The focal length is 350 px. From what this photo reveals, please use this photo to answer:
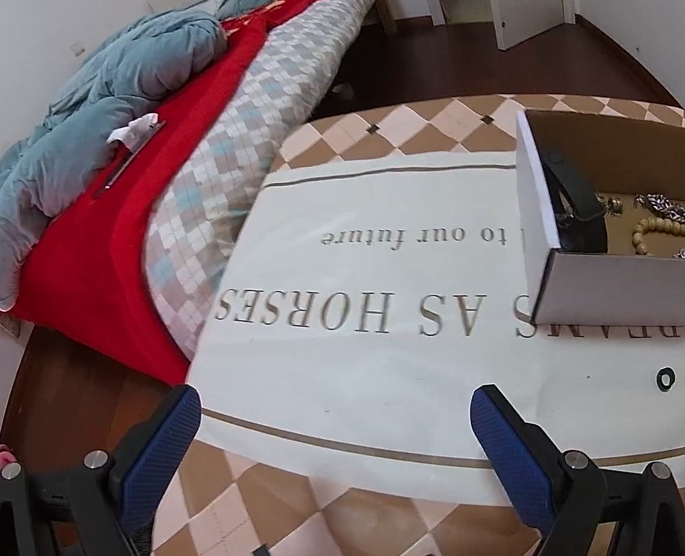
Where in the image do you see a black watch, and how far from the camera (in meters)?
(576, 205), 0.164 meters

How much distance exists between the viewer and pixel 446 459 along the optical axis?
160 mm

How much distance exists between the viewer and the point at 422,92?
47.44 inches

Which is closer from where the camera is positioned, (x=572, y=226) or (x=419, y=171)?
(x=572, y=226)

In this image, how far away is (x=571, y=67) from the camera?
3.514ft

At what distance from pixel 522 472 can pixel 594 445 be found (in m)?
0.116

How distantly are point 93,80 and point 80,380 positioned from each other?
1004 millimetres

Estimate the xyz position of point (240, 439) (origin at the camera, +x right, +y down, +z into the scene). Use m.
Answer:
(-0.067, 0.106, 0.202)

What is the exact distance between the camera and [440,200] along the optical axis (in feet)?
0.858

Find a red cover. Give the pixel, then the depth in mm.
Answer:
(196,132), 417 mm

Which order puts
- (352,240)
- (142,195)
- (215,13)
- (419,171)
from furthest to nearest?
(215,13)
(142,195)
(419,171)
(352,240)

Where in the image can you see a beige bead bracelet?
(668, 236)

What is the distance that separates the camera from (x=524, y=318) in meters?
0.188

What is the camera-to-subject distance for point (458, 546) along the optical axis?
129 millimetres

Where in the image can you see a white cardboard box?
(657, 289)

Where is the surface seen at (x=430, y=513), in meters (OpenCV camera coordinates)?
(0.047, 0.122, 0.145)

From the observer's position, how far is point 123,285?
0.335 metres

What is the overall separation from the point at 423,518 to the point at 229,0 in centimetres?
227.2

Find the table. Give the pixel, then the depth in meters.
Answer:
(388, 356), 0.205 meters

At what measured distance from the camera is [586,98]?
0.282m

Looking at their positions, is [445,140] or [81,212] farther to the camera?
[81,212]

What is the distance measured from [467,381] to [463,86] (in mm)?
1341

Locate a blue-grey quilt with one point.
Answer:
[107, 92]
